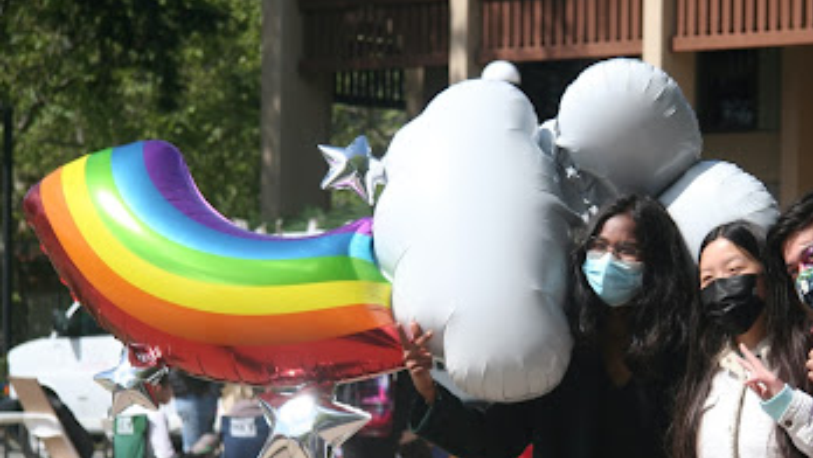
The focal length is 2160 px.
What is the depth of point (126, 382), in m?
6.250
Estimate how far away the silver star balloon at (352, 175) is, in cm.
631.6
